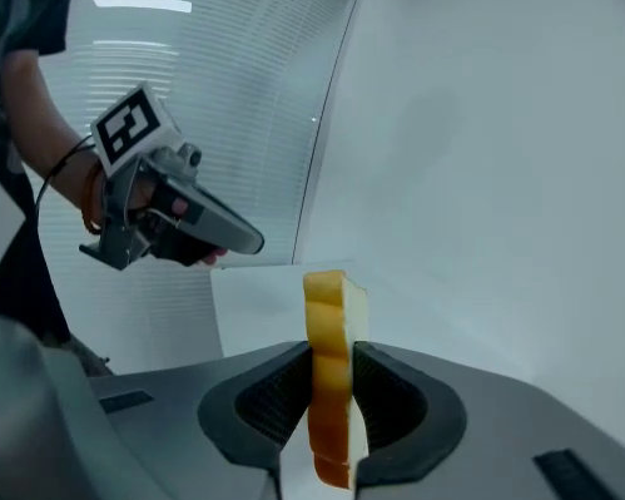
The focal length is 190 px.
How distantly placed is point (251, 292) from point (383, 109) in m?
0.902

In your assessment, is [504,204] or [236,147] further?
[236,147]

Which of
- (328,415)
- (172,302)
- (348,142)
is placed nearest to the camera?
(328,415)

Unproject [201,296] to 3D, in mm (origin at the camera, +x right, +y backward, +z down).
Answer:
(-388, -606, 158)

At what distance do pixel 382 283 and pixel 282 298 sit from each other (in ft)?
1.336

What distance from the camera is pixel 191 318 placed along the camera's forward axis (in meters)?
0.610

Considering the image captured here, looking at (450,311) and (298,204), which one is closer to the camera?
(450,311)

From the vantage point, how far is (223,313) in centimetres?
39.6

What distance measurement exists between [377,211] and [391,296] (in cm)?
34.5

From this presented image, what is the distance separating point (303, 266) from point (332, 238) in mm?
197

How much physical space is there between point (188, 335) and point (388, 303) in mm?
740

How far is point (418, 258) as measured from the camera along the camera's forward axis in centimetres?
58.1

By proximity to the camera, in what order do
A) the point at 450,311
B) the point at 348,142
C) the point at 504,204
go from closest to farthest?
the point at 504,204, the point at 450,311, the point at 348,142

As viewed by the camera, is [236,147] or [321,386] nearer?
[321,386]

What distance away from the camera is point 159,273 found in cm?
52.0

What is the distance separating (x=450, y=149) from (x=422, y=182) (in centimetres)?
14.5

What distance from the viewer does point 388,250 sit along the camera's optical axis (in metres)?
0.689

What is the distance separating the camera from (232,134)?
525 millimetres

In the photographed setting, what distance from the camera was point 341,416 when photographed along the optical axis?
8.7 centimetres

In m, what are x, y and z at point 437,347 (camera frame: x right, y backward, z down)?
(0.337, -0.415, 0.269)

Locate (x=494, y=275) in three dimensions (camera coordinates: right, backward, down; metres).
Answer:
(0.490, -0.378, 0.067)

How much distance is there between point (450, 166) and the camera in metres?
0.489

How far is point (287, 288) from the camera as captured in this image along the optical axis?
21.13 inches
